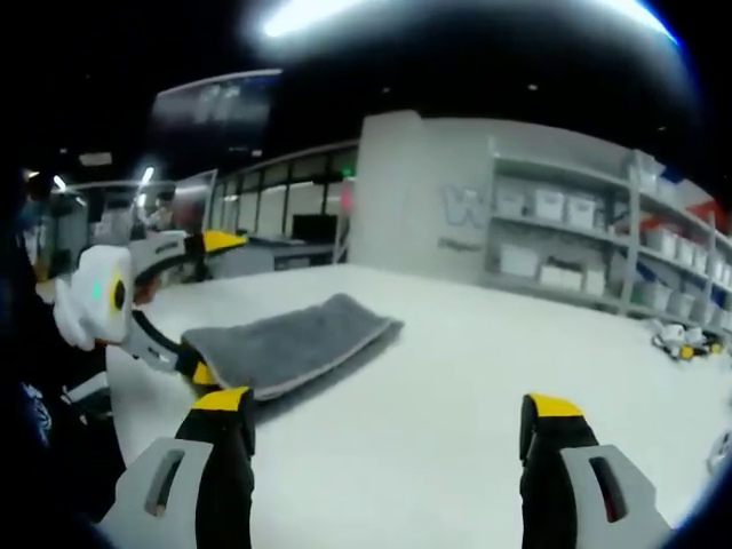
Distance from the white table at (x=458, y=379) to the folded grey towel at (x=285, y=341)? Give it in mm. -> 246 mm
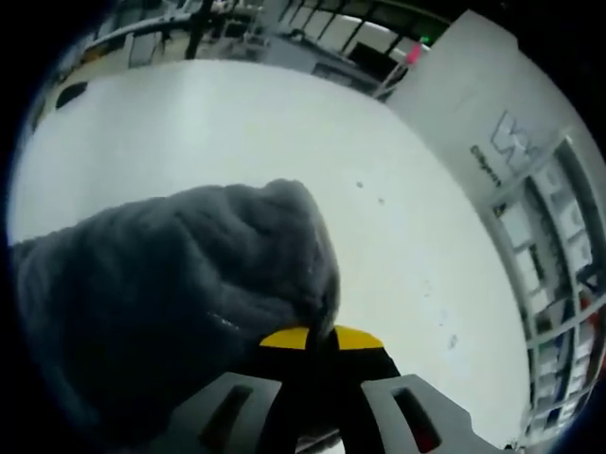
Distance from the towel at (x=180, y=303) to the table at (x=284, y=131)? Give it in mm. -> 218 mm
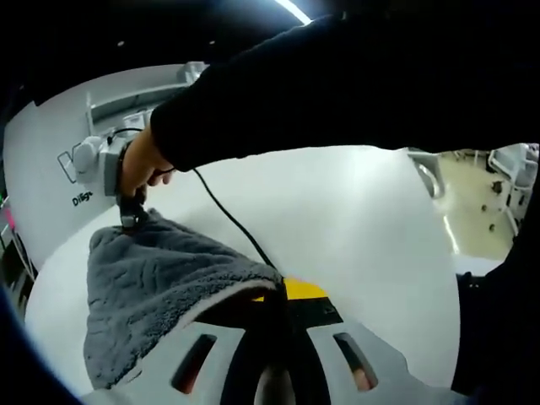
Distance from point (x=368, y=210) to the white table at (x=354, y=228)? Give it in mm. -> 40 mm
